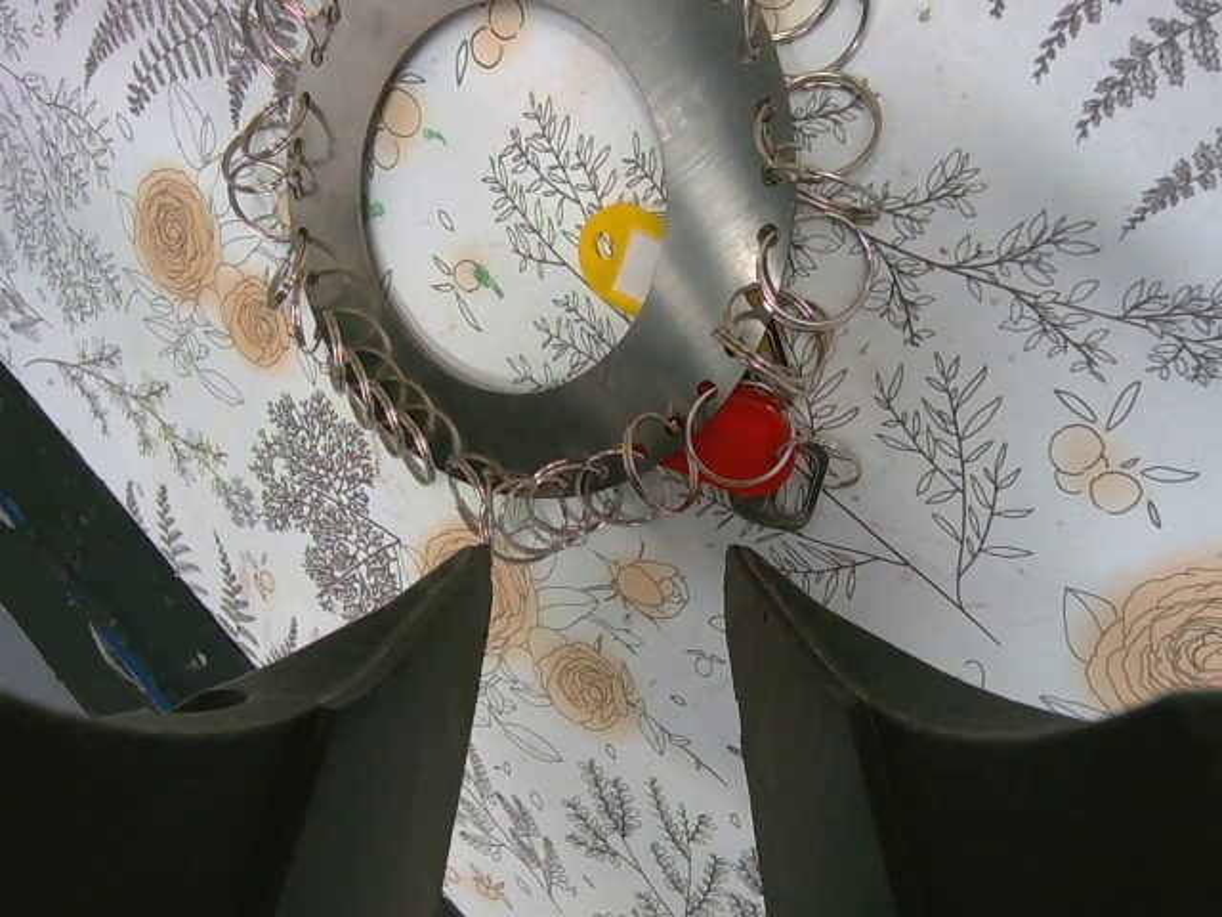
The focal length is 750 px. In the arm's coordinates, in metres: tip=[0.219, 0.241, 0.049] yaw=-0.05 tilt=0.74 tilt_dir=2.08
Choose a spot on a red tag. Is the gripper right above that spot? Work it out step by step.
Red tag: pixel (739, 444)
Going straight down, the gripper lands at: (674, 510)
Error right in the picture: about 0.017 m
Error up in the picture: about 0.019 m
Picture right, in the arm's axes = (cos(yaw), sin(yaw)) = (cos(-0.05), sin(-0.05)) = (0.999, -0.050)
Picture up, in the arm's axes = (-sin(yaw), cos(yaw)) = (0.050, 0.999)
Move = error right * picture right + error up * picture up = 0.017 * (0.999, -0.050) + 0.019 * (0.050, 0.999) = (0.018, 0.018) m
New position = tip + move = (0.219, 0.241) + (0.018, 0.018) = (0.237, 0.259) m
Length of the move = sqrt(0.018^2 + 0.018^2) = 0.025 m
Lined up (within 0.02 m)? 0.025 >= 0.02, so no
